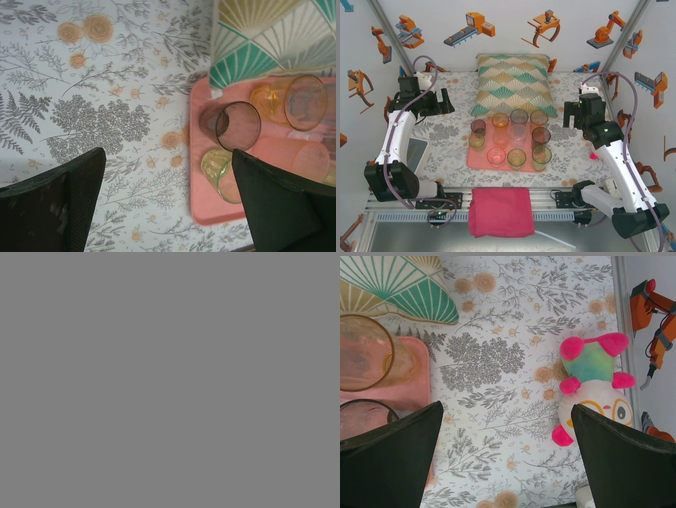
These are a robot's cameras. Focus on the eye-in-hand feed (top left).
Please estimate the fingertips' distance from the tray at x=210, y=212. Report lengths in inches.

11.4

